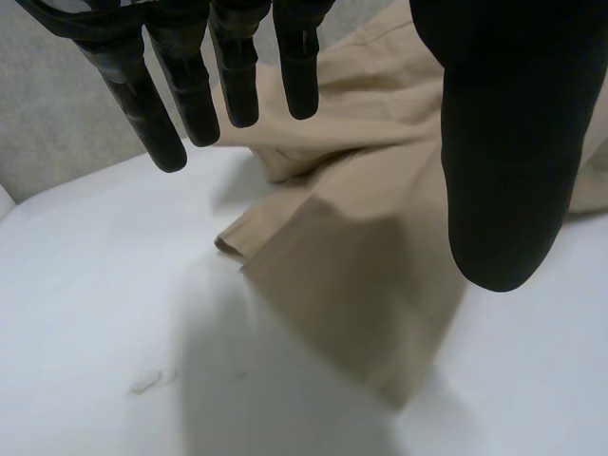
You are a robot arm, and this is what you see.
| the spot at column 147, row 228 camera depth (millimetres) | 365 |
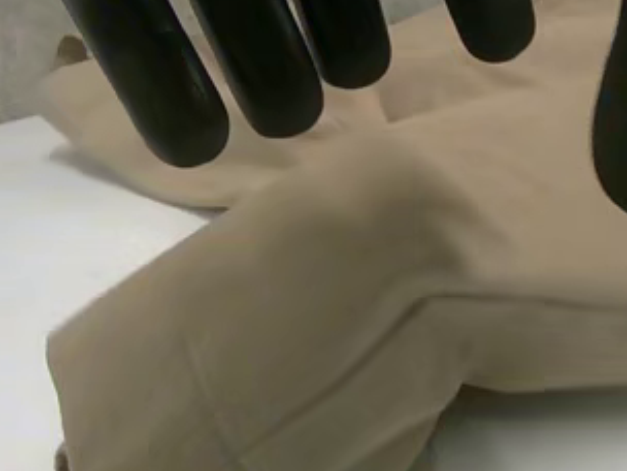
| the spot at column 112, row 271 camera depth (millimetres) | 375 |
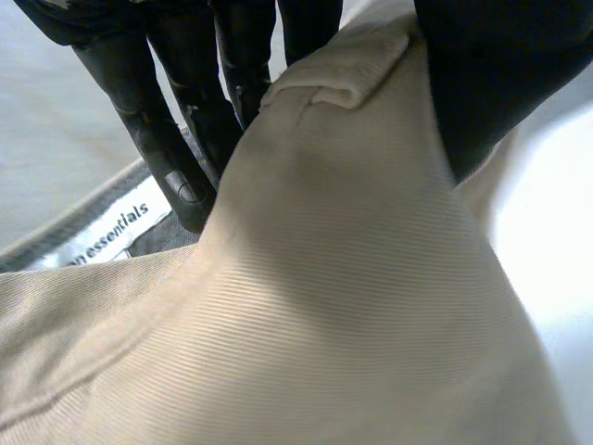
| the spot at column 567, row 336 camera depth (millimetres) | 443 |
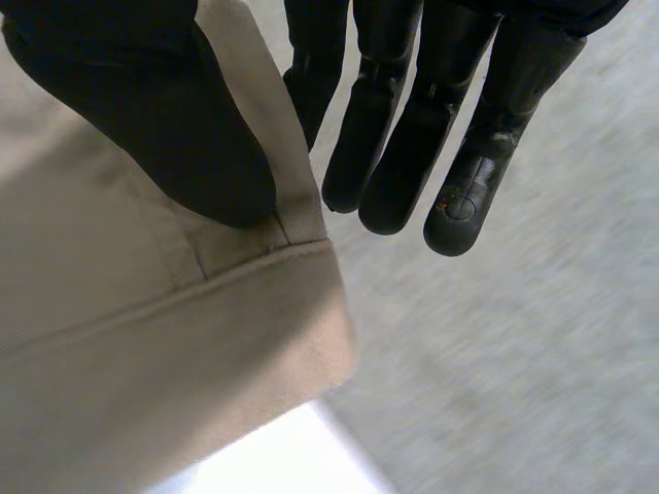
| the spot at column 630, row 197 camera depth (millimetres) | 495 |
